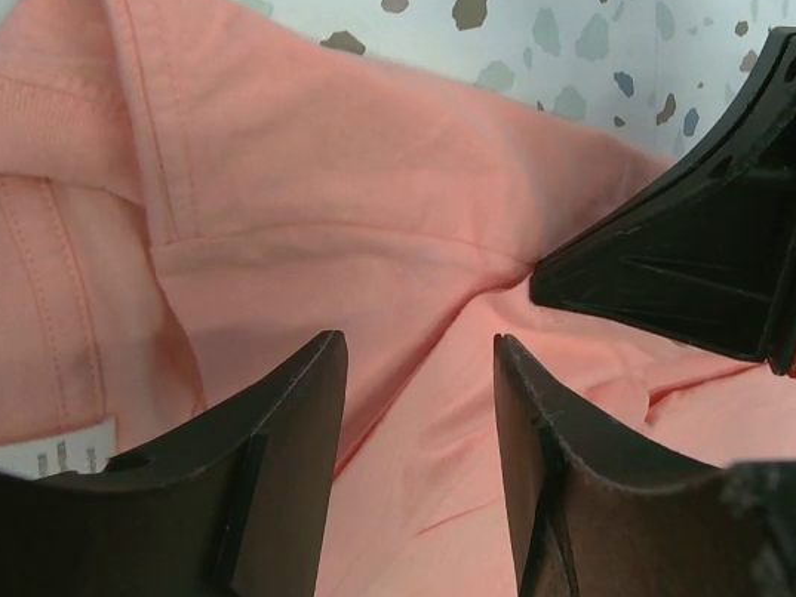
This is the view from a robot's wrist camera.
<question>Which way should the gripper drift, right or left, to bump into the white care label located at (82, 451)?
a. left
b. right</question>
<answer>a</answer>
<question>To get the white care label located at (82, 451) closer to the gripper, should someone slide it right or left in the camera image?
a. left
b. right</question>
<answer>b</answer>
